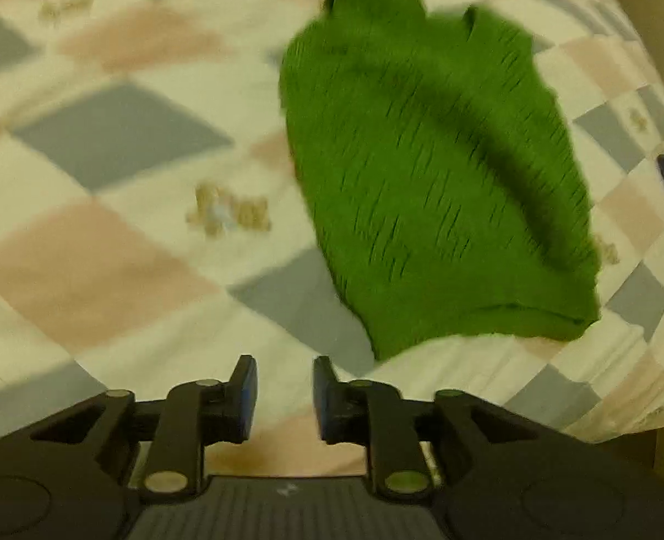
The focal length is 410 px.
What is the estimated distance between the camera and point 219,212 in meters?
0.31

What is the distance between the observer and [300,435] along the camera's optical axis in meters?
0.30

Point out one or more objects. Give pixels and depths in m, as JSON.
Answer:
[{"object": "green knit sweater", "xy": [437, 173], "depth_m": 0.360}, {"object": "checked quilt", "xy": [85, 134], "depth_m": 0.287}]

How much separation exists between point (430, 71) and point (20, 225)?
1.366 ft

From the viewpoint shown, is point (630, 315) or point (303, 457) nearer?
point (303, 457)

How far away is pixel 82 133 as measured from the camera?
0.939 ft

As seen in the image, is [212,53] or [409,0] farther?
[409,0]

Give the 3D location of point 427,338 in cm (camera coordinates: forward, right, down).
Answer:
(33.4, 8.1, 5.7)

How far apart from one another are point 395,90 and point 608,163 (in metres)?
0.36

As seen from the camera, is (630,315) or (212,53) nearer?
(212,53)

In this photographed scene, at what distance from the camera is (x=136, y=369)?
0.27 metres

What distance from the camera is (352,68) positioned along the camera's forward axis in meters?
0.38

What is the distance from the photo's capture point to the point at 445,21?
43.6 centimetres

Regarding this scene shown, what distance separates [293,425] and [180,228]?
175mm

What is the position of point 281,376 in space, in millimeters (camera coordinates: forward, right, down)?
(302, -37, 81)

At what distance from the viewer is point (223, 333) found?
29.3cm

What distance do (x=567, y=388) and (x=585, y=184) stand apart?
0.26 metres

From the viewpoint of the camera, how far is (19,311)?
238 millimetres
